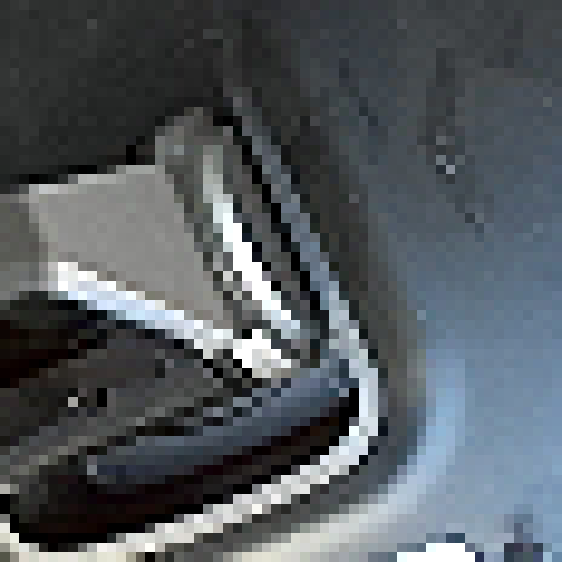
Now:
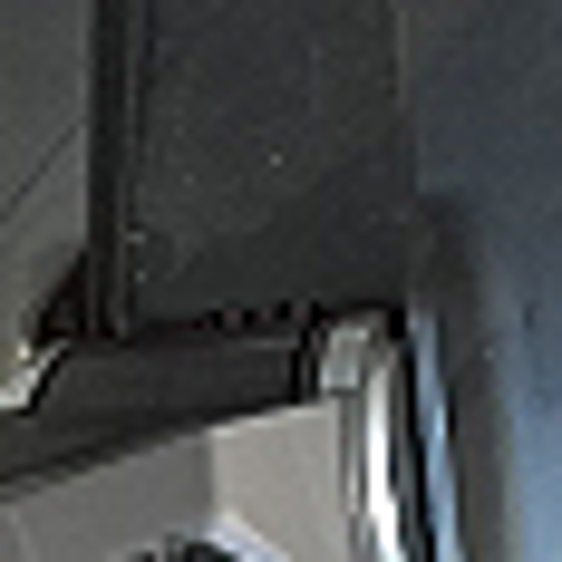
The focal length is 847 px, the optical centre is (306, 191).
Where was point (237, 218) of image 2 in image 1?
[68, 92]
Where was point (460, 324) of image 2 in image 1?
[288, 103]
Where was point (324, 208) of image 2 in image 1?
[144, 53]
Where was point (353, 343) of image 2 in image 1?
[179, 131]
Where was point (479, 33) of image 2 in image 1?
out of view
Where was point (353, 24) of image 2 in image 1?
out of view
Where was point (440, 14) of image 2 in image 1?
out of view
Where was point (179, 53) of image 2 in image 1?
out of view
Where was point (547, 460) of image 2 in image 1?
[398, 192]
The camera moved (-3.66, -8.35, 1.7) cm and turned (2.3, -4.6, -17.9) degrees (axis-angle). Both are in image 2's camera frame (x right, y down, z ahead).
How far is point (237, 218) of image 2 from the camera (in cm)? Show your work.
Same point in image 1: (68, 92)
Lens distortion: small
With the camera's turn undone = (68, 92) rotated by (-2.3, 4.6, 17.9) degrees = (175, 71)
Parallax in y = 71 - 218 = -147 px
Pixels from centre = 71 - 191 = -120 px
Depth = (focal length * move down - pixels from centre * move ahead) / parallax = (847 * (-8.35) - (-120) * 1.7) / (-147) = (-7072.45 - (-204)) / (-147) = -6868.45 / (-147) = 46.7 cm
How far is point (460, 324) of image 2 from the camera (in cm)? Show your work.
Same point in image 1: (288, 103)
Lens distortion: small
With the camera's turn undone = (288, 103) rotated by (-2.3, 4.6, 17.9) degrees = (378, 146)
Parallax in y = 146 - 324 = -178 px
Pixels from centre = 146 - 191 = -45 px
Depth = (focal length * move down - pixels from centre * move ahead) / parallax = (847 * (-8.35) - (-45) * 1.7) / (-178) = (-7072.45 - (-76.5)) / (-178) = -6995.95 / (-178) = 39.3 cm
